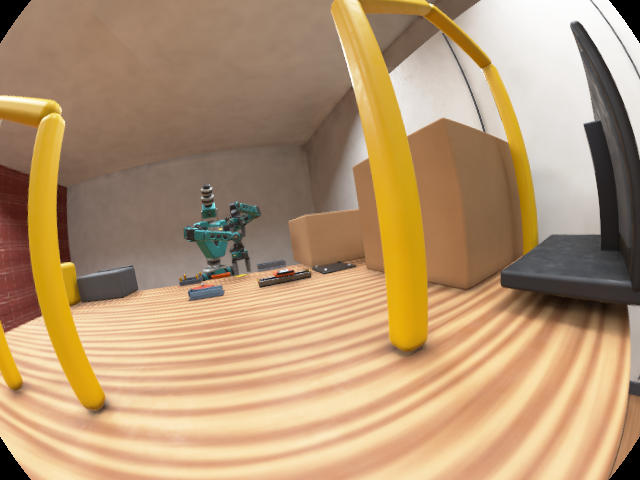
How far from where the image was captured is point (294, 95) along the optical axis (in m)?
3.144

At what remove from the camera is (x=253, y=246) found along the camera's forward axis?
16.889 feet

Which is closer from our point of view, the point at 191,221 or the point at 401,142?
the point at 401,142

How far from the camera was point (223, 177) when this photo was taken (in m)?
4.878

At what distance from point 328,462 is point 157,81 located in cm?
351.8

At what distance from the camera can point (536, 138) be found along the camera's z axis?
71.2cm

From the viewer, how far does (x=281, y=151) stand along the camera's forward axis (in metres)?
5.344

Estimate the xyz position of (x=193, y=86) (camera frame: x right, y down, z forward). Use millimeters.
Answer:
(-1735, -2105, 2262)

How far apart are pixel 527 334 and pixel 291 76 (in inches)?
138.06

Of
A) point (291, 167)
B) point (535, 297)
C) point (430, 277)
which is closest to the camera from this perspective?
point (535, 297)

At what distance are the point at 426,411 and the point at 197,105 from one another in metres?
4.005

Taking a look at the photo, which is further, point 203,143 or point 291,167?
point 291,167

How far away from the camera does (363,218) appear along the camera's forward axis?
98.1cm

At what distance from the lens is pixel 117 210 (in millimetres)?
3927

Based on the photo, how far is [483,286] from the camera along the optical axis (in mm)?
513

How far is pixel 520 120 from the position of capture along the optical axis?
768 mm

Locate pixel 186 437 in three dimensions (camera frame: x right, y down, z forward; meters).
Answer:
(-0.162, 0.240, 0.165)

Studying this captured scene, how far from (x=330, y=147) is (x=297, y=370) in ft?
14.291

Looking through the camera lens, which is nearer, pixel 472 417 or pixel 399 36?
pixel 472 417

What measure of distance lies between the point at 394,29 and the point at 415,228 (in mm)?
2902

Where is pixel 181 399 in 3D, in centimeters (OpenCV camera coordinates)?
(-21.1, 24.3, 23.8)

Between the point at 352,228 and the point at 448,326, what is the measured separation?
99.8 centimetres

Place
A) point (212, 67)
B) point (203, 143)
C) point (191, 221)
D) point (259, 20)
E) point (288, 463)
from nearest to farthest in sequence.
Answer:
1. point (288, 463)
2. point (259, 20)
3. point (212, 67)
4. point (203, 143)
5. point (191, 221)
